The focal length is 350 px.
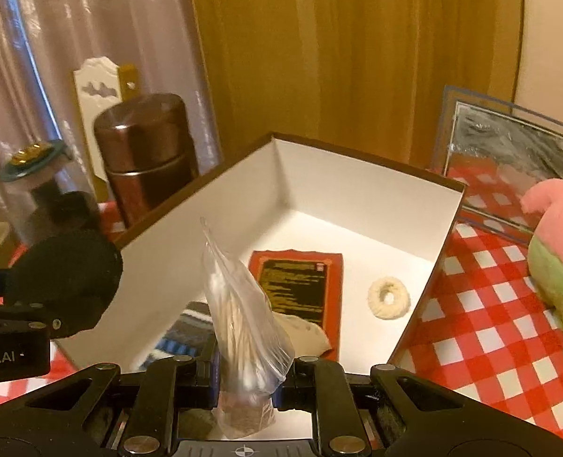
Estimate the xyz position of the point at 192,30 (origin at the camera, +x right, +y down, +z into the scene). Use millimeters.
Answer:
(-295, -712, 1081)

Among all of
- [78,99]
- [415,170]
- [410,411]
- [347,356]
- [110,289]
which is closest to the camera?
[410,411]

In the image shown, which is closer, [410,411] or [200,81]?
[410,411]

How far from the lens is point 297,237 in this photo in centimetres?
44.6

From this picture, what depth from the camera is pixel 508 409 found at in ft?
0.809

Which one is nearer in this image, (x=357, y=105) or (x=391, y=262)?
(x=391, y=262)

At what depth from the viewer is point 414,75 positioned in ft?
1.502

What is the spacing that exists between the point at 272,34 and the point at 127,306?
37.4cm

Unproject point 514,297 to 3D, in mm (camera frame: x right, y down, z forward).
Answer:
(279, 73, 344)

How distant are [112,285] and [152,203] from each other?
0.219 m

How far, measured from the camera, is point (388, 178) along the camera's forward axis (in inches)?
14.53

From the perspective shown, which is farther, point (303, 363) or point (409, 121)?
point (409, 121)

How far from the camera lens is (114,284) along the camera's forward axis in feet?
0.564

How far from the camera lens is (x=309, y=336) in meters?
0.311

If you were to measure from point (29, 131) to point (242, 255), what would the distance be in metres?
1.354

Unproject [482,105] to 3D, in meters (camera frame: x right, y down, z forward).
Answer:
(0.262, -0.162, 0.380)

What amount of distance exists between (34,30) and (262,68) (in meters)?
1.192

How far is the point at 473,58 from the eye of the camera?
0.438 metres

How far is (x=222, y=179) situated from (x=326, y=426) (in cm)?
34.0

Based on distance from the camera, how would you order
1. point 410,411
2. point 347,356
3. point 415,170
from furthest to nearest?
point 415,170 → point 347,356 → point 410,411

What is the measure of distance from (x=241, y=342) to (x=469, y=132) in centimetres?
41.8

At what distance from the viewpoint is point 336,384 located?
7.9 centimetres

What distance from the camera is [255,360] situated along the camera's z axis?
11.5cm
